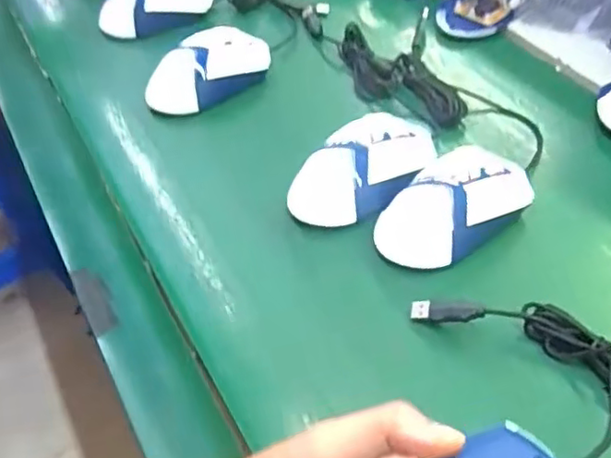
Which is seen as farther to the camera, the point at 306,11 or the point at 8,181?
the point at 8,181

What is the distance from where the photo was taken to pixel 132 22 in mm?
712

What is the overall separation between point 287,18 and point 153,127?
208 millimetres

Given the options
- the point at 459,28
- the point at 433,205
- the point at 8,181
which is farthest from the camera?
the point at 8,181

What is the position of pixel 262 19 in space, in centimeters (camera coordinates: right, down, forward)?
(-4.7, -23.0, 69.5)

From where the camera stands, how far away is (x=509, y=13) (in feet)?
2.143

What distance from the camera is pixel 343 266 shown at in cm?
45.9

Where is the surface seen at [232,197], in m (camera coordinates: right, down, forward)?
(-0.062, -0.027, 0.537)

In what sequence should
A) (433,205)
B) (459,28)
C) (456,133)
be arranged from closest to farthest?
(433,205), (456,133), (459,28)

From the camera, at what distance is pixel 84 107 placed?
0.667m

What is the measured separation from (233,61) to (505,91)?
254mm

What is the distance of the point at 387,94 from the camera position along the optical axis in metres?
0.596

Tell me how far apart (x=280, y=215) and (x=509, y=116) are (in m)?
0.222

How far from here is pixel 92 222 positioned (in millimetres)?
533

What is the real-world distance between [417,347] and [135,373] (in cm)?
18.3

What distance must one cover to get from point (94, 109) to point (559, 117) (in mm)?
451

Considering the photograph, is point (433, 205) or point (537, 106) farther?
point (537, 106)

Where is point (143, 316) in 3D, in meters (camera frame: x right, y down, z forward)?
(-0.114, 0.061, 0.443)

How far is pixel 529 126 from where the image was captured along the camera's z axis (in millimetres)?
539

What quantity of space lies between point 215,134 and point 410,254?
9.38 inches

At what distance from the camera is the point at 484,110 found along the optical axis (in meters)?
0.562

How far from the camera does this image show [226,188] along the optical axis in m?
0.544

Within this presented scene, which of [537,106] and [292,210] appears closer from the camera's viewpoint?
[292,210]
